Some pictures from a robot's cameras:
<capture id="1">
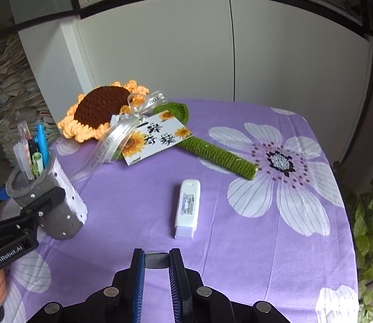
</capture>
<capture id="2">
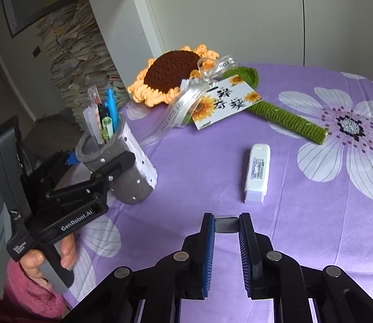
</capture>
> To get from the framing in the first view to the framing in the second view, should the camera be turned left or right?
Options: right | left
left
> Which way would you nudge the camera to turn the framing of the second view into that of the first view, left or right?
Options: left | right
right
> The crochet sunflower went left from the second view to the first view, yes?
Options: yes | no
yes
